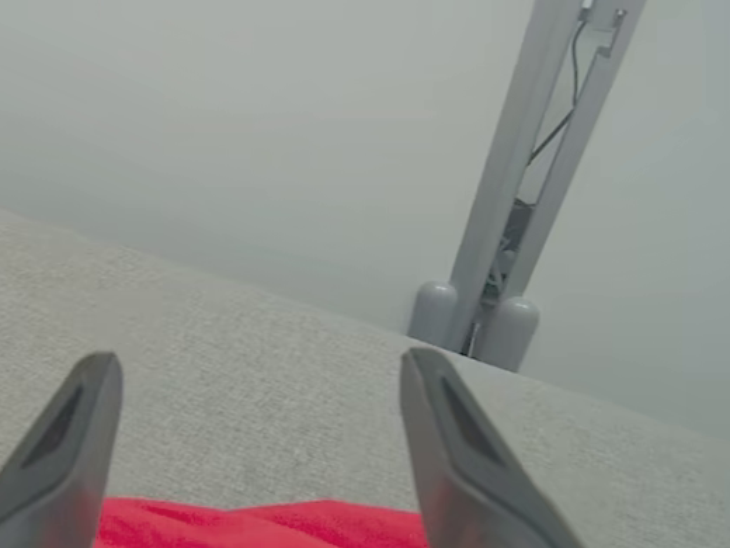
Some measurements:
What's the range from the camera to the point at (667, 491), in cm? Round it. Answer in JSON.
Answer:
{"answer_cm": 39}
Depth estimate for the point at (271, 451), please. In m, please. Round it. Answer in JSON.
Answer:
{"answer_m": 0.34}
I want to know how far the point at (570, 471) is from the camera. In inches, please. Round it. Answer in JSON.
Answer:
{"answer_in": 15}
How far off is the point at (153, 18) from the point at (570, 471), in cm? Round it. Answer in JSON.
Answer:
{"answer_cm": 47}
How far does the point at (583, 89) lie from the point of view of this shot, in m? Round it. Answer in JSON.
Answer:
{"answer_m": 0.52}
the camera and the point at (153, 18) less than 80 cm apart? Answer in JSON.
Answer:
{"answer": true}
